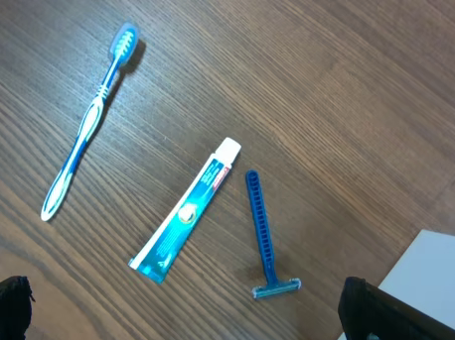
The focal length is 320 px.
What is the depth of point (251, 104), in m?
0.299
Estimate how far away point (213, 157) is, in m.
0.280
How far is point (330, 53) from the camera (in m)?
0.303
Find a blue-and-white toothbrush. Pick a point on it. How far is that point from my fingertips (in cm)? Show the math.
Where the fingertips would meet: at (184, 293), depth ≈ 9.5 cm
Blue-and-white toothbrush: at (123, 44), depth ≈ 27.4 cm
Ahead = object depth - fingertip depth = 27.4 - 9.5 = 17.9 cm
Right of the fingertips ≈ -5.4 cm
Down from the fingertips ≈ -15.0 cm
Straight-line distance = sqrt(ahead^2 + right^2 + down^2) = sqrt(17.9^2 + (-5.4)^2 + (-15.0)^2) = 24.0 cm
